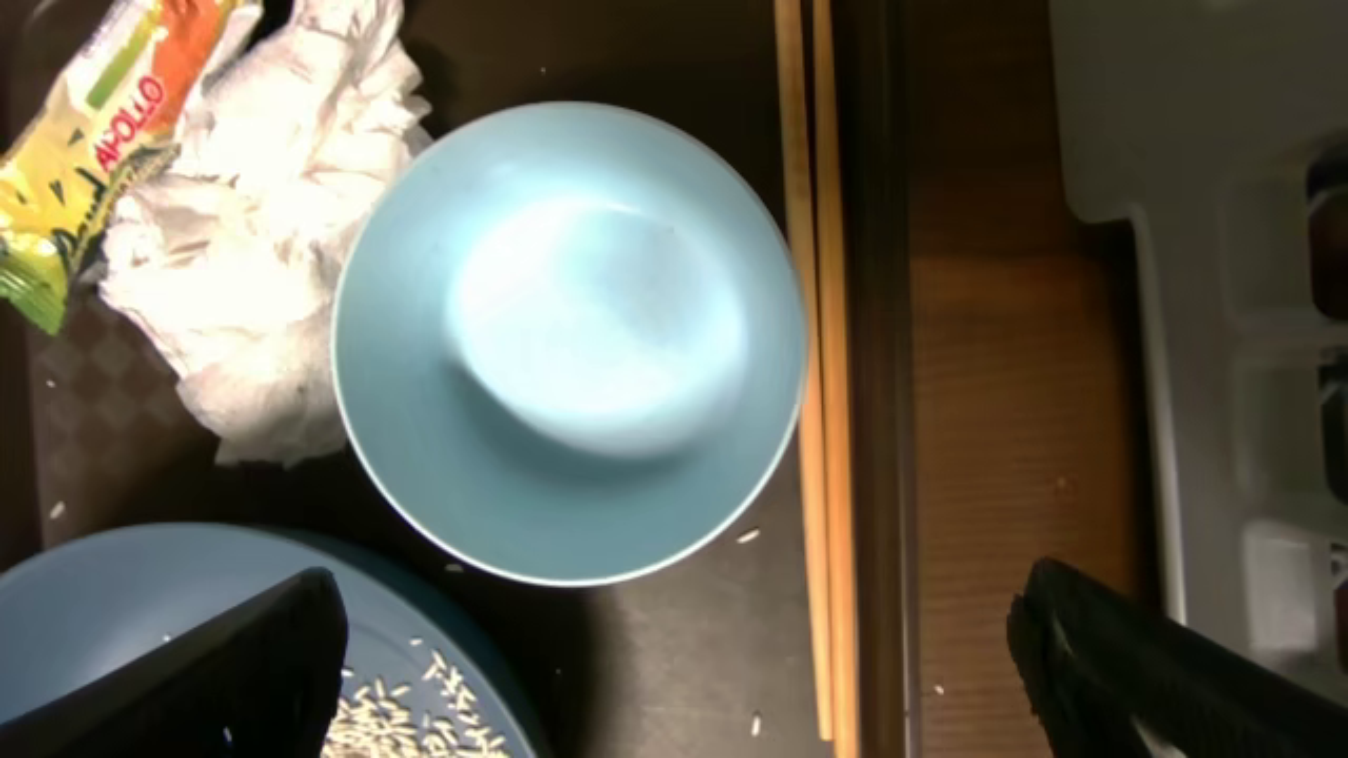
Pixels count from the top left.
Width-wise, the light-blue dish at (569, 333) comes in at 12.2 cm.
The distance between the lens and the wooden chopstick at (822, 514) is 21.4 cm.
The distance between the lens and the light-blue dish at (569, 333) is 21.5 cm.
